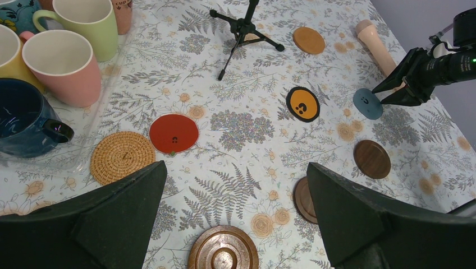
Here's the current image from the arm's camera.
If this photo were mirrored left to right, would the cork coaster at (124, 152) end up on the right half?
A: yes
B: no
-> A
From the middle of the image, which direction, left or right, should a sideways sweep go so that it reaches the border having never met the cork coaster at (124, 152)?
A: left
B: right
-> B
